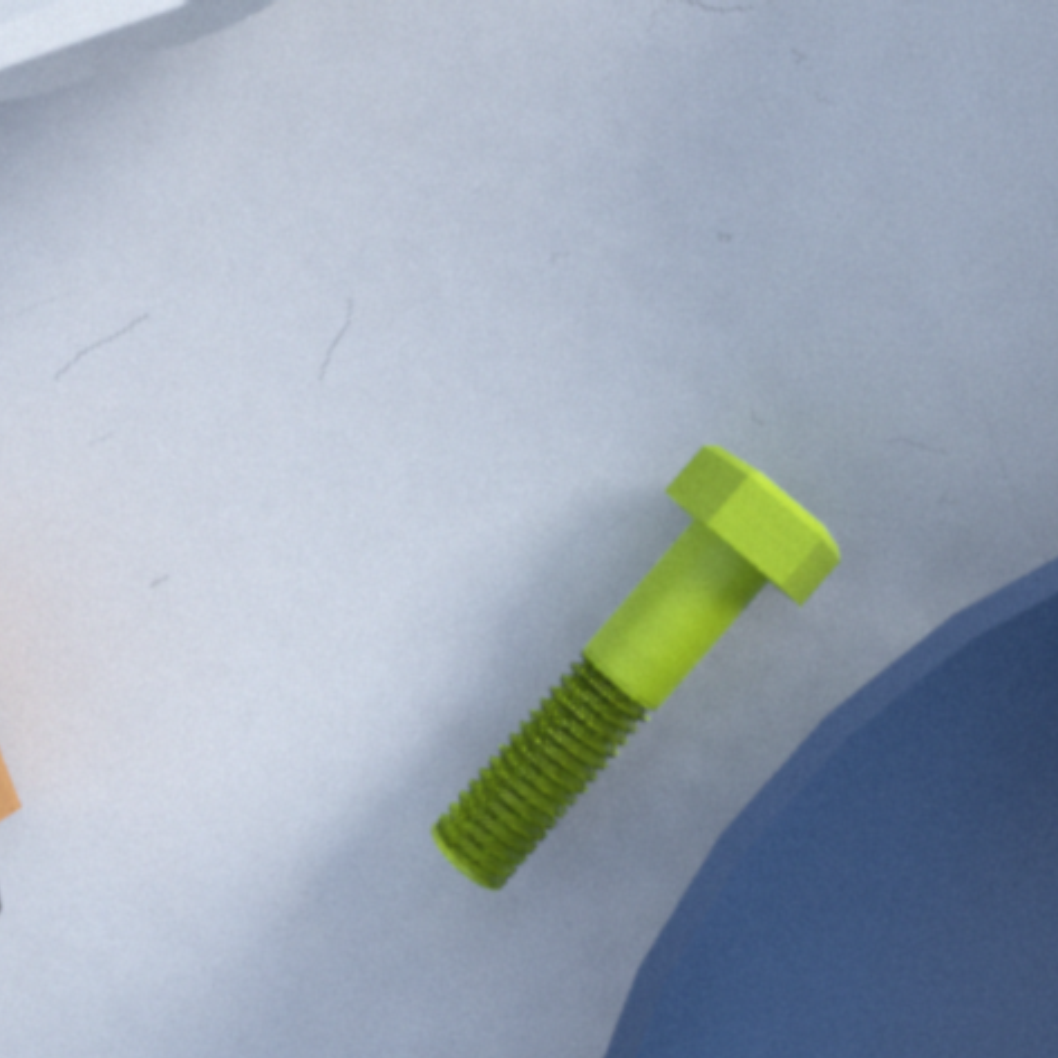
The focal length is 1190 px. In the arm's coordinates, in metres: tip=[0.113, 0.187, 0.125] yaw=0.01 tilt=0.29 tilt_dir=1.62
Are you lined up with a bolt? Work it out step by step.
Bolt: at (638, 658)
Spot straight below the gripper: (638, 705)
Error right in the picture ≈ -0.001 m
Error up in the picture ≈ 0.008 m
Picture right, in the arm's axes = (cos(yaw), sin(yaw)) = (cos(0.01), sin(0.01)) = (1.000, 0.010)
Picture up, in the arm's axes = (-sin(yaw), cos(yaw)) = (-0.010, 1.000)
Move = error right × picture right + error up × picture up = -0.001 × (1.000, 0.010) + 0.008 × (-0.010, 1.000) = (-0.001, 0.008) m
Target = tip + move = (0.113, 0.187) + (-0.001, 0.008) = (0.112, 0.195) m
Distance to move = √((-0.001)² + 0.008²) = 0.008 m
Lined up (within 0.02 m)? 0.008 < 0.02, so yes
